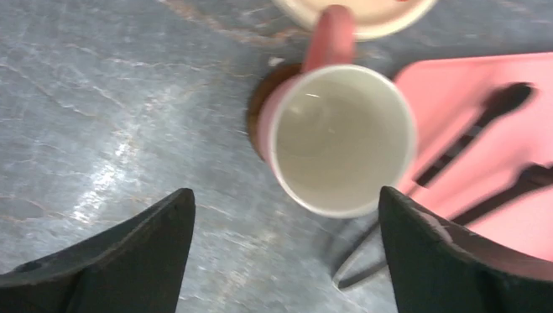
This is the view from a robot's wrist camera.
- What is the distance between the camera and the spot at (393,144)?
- Estimated at 207 millimetres.
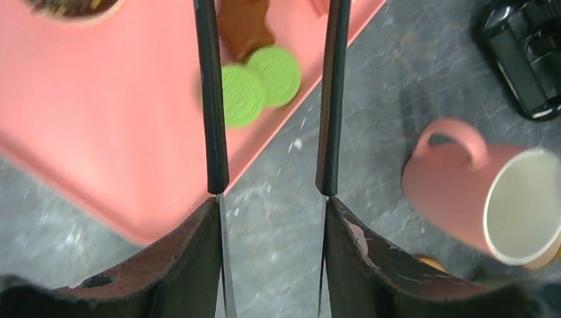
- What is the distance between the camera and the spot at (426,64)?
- Estimated at 338 millimetres.
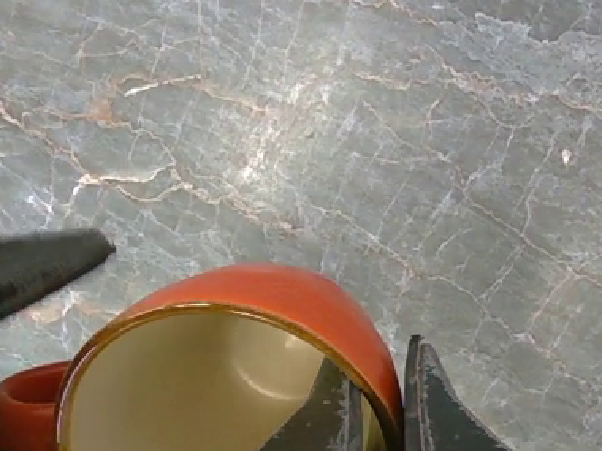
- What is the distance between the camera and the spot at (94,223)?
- Estimated at 294 millimetres.
